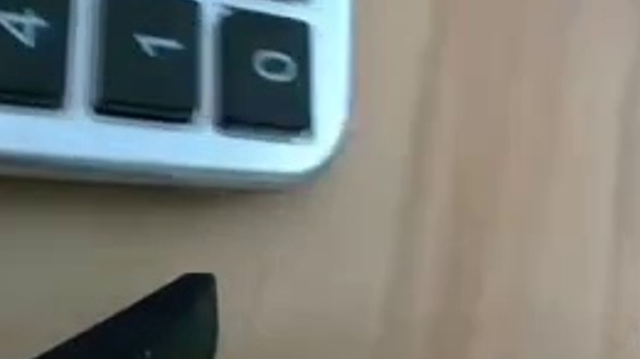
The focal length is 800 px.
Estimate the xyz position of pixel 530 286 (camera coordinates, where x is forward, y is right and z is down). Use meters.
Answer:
(0.143, 0.038, 0.019)

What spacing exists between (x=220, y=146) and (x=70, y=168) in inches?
0.80

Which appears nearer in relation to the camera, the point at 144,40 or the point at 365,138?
the point at 144,40

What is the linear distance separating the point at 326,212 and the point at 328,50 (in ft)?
0.09

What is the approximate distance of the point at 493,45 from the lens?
151mm

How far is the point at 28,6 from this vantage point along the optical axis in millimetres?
101

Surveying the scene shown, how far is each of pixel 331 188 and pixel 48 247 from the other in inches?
1.78

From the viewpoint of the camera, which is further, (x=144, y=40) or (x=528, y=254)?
(x=528, y=254)

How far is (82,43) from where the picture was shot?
0.343ft

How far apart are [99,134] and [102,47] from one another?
0.01 meters

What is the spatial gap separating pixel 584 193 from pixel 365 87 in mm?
48

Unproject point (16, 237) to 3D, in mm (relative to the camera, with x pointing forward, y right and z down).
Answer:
(115, -44, 8)

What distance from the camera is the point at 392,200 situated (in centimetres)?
13.7

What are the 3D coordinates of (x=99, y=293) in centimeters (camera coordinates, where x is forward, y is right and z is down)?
(11.7, -3.2, 1.7)

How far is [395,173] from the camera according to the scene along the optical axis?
0.452ft

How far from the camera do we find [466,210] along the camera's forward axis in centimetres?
14.1

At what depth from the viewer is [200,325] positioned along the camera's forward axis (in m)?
0.10

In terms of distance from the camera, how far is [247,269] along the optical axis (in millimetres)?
125

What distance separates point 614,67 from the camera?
0.525 feet

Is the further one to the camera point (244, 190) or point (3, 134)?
point (244, 190)

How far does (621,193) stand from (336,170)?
0.06 metres
